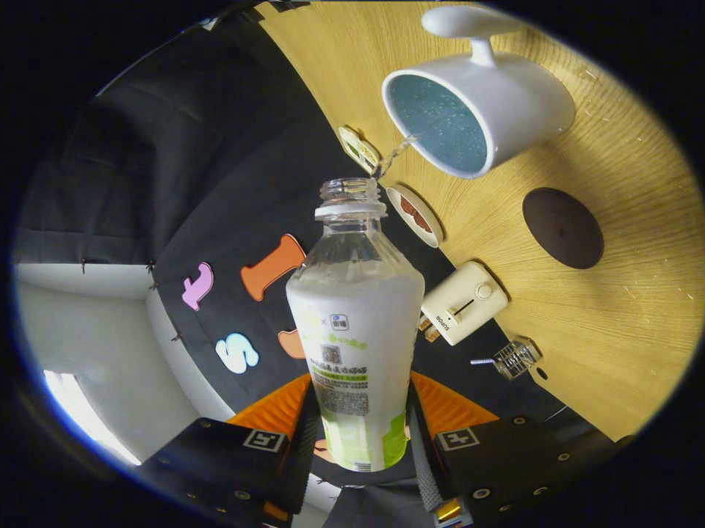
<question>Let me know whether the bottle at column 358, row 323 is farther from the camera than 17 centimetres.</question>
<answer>no</answer>
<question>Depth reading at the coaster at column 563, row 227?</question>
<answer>14.0 centimetres</answer>
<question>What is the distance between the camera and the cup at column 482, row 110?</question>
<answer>5.5 centimetres</answer>
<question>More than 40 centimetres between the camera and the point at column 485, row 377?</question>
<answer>yes</answer>
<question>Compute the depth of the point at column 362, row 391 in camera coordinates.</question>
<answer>9.1 centimetres</answer>
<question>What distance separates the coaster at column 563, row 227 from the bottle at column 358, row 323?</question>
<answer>19.1 centimetres</answer>
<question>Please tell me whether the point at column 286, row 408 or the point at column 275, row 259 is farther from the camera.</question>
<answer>the point at column 275, row 259</answer>
